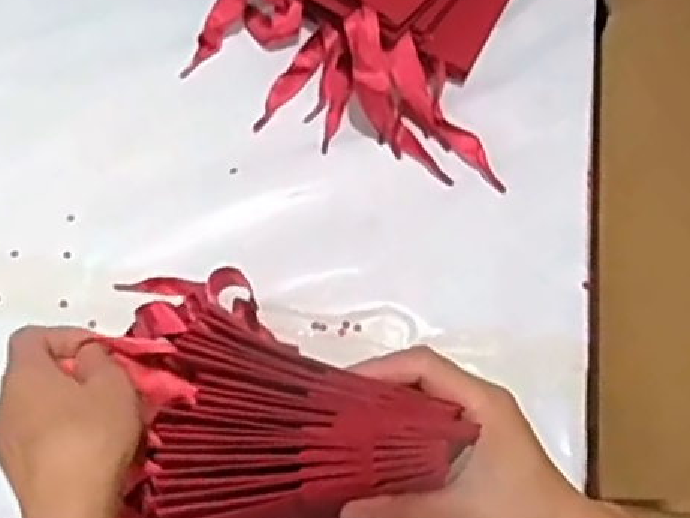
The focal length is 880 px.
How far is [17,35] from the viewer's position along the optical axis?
65.6cm

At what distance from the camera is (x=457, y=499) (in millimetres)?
443

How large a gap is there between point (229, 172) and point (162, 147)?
5.3 centimetres

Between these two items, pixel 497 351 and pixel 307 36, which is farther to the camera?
pixel 307 36

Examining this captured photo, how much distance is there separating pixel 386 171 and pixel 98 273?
210 mm

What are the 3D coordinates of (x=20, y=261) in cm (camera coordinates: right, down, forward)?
(-22.0, 0.1, 59.6)

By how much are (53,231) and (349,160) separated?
0.210 m

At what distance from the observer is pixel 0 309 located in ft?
1.921

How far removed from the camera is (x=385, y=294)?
1.956ft

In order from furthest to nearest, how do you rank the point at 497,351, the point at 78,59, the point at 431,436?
the point at 78,59 > the point at 497,351 > the point at 431,436

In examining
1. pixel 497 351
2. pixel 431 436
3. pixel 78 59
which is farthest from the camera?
pixel 78 59

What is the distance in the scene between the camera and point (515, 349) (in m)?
0.577

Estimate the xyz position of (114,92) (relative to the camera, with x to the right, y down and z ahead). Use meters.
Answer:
(-0.169, -0.123, 0.645)

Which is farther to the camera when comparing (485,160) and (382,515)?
(485,160)

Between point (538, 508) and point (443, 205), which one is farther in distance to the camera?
point (443, 205)

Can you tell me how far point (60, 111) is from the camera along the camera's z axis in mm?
638

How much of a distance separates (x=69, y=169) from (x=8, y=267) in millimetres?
80

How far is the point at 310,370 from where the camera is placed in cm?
44.0

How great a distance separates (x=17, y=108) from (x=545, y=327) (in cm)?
40.4

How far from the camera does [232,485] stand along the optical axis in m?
0.423

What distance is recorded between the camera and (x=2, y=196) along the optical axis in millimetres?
612

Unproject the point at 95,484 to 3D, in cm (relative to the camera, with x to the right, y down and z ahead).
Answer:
(-10.4, 9.4, 37.2)

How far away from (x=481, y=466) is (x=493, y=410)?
0.091ft
